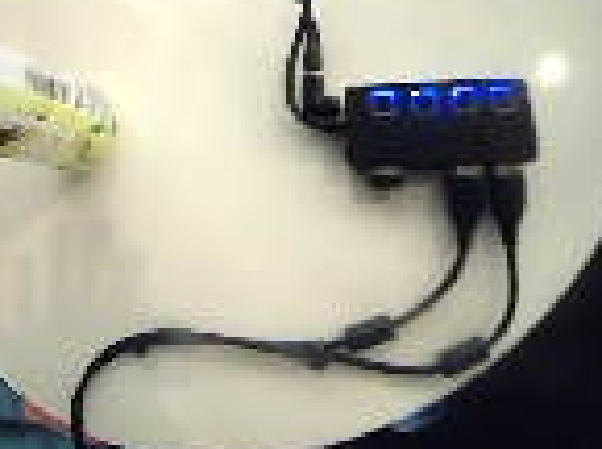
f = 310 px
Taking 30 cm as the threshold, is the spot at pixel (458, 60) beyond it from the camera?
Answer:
No.
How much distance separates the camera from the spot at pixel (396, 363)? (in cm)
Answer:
Maybe 15.7 cm.
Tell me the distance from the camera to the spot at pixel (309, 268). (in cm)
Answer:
I'd say 16.4 cm.
